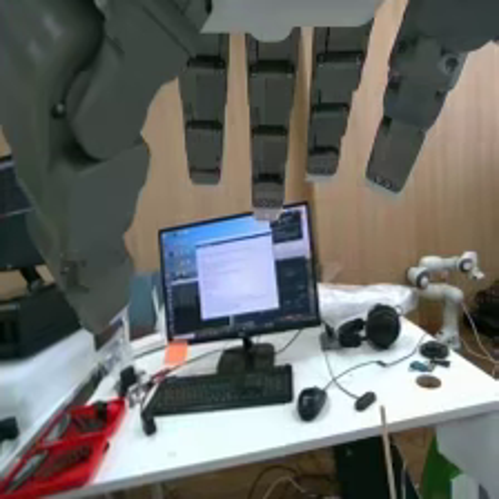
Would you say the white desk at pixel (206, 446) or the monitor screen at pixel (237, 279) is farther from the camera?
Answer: monitor screen
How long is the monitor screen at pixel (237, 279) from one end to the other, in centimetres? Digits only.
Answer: 52.6
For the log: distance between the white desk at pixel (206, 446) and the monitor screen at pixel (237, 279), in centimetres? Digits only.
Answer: 43.9
